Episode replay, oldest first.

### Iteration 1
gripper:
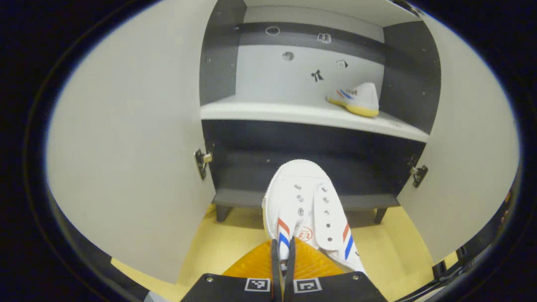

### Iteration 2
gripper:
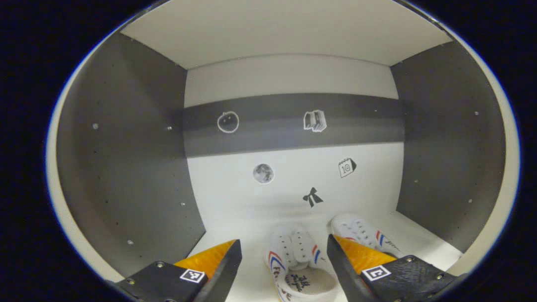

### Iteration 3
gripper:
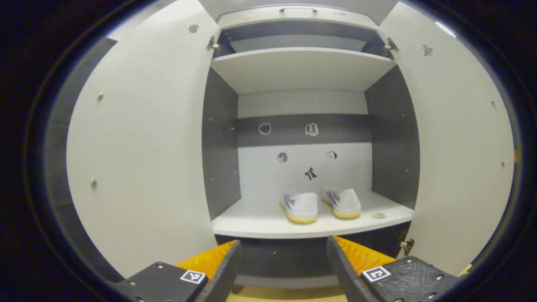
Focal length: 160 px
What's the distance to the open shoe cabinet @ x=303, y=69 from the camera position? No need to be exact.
0.42 m
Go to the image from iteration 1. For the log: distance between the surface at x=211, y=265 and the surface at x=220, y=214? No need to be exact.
0.12 m
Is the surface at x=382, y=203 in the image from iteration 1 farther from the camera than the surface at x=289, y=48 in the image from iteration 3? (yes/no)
no
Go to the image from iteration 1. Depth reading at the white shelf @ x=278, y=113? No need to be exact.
0.19 m
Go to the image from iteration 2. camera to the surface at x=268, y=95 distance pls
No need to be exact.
0.30 m
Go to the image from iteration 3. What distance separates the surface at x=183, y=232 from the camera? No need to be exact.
0.21 m
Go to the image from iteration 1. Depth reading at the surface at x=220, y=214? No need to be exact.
0.28 m
